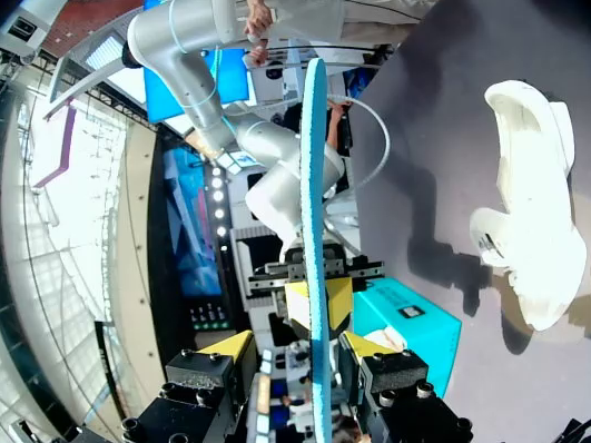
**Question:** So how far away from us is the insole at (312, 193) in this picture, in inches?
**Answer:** The range from the camera to the insole at (312, 193) is 4.3 in.

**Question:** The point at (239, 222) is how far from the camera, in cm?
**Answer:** The z-distance from the camera to the point at (239, 222) is 618.3 cm.

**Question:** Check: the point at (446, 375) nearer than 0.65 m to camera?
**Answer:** yes

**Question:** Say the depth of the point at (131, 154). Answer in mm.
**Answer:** Measured from the camera, the point at (131, 154) is 4756 mm away.

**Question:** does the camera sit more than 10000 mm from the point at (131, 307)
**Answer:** no

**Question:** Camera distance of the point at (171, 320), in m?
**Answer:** Looking through the camera, the point at (171, 320) is about 5.160 m away.

